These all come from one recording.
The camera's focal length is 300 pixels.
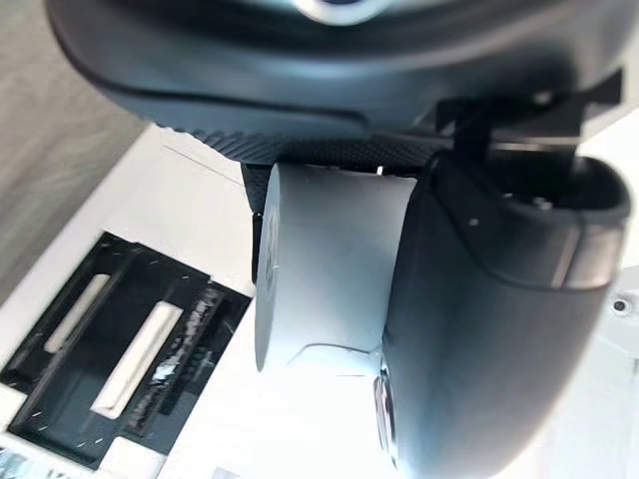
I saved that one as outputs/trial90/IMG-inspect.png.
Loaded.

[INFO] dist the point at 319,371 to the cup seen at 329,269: 2.8 centimetres.
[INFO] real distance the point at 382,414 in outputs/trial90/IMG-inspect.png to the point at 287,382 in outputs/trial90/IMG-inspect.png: 2.6 centimetres.
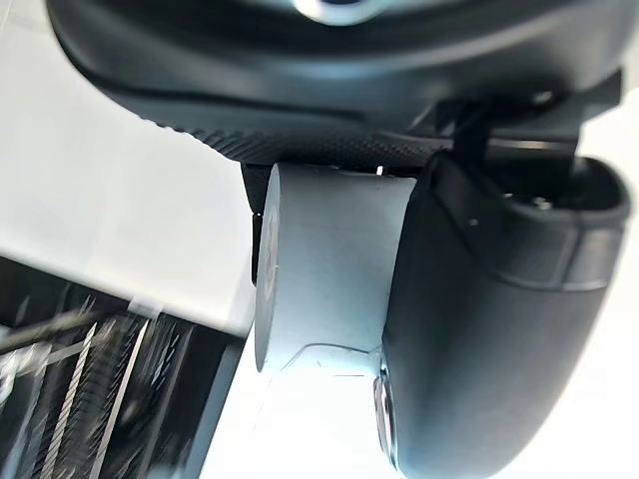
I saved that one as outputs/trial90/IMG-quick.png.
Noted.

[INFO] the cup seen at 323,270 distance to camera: 7.5 centimetres.
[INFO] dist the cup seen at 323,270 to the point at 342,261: 0.5 centimetres.
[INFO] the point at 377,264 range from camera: 7.6 centimetres.
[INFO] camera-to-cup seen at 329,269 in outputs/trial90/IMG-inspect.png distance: 7.5 centimetres.
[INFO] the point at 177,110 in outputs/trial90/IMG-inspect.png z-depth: 5.2 centimetres.
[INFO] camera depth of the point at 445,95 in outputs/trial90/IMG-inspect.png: 4.6 centimetres.
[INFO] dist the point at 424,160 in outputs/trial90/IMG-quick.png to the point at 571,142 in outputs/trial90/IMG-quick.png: 4.4 centimetres.
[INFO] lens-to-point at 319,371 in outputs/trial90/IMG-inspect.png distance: 7.9 centimetres.
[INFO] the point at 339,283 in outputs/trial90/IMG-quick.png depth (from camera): 7.5 centimetres.
